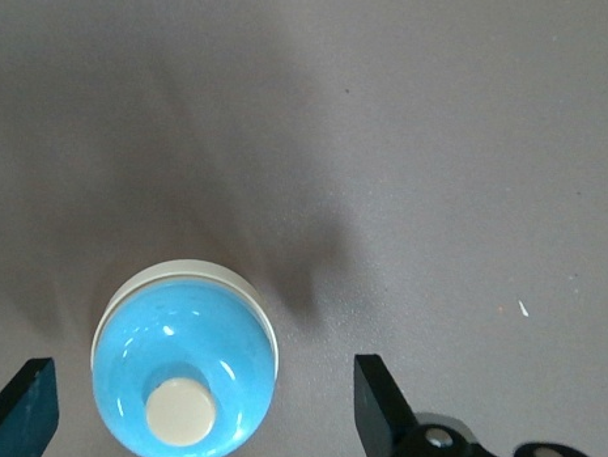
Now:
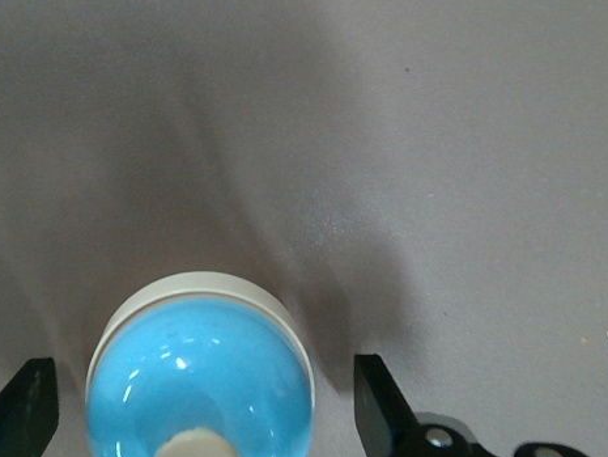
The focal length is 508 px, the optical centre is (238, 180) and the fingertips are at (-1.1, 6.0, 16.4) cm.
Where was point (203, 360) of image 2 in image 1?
[186, 328]
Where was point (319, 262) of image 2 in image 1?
[281, 249]
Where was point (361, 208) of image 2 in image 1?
[314, 205]
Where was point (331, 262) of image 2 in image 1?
[291, 248]
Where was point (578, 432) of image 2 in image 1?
[499, 386]
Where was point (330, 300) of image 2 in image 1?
[292, 279]
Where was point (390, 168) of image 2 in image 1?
[336, 171]
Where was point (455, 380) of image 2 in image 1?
[397, 345]
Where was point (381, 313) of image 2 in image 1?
[334, 290]
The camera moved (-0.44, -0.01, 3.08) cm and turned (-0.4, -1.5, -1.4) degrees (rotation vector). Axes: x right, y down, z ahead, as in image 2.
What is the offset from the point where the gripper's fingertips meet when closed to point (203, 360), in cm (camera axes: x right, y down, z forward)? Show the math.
In image 1: (186, 328)
Lens distortion: small
Corrected for the turn = (186, 328) rotated by (0.4, 1.5, 1.4) degrees = (196, 323)
Disparity in y = 323 − 360 = -37 px
Pixels from centre = 323 − 180 = 143 px
Depth = (focal length × move down − pixels from centre × move ahead) / disparity = (508 × (-0.01) − 143 × 3.08) / (-37) = (-5.08 − 440.44) / (-37) = -445.52 / (-37) = 12.0 cm
Right of the camera = (x − centre x) × depth / focal length = (203 − 238) × 12.0 / 508 = -0.8 cm
Down from the camera = (y − centre y) × depth / focal length = (360 − 180) × 12.0 / 508 = 4.3 cm
From the fingertips = (right, down, depth) − fingertips = (-0.8, 4.3, 12.0) − (-1.1, 6.0, 16.4) = (0.3, -1.7, -4.4) cm
Would closing now pinch that exact spot? no
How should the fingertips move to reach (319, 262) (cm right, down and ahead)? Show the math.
In image 1: (281, 249)
Lens distortion: small
Corrected for the turn = (281, 249) rotated by (0.4, 1.5, 1.4) degrees = (293, 247)
Disparity in x = 293 − 319 = -26 px
Pixels from centre = 293 − 238 = 55 px
Depth = (focal length × move right − pixels from centre × move ahead) / disparity = (508 × (-0.44) − 55 × 3.08) / (-26) = (-223.52 − 169.4) / (-26) = -392.92 / (-26) = 15.1 cm
Right of the camera = (x − centre x) × depth / focal length = (319 − 238) × 15.1 / 508 = 2.4 cm
Down from the camera = (y − centre y) × depth / focal length = (262 − 180) × 15.1 / 508 = 2.4 cm
From the fingertips = (right, down, depth) − fingertips = (2.4, 2.4, 15.1) − (-1.1, 6.0, 16.4) = (3.5, -3.6, -1.3) cm
Would closing now pinch that exact spot? no
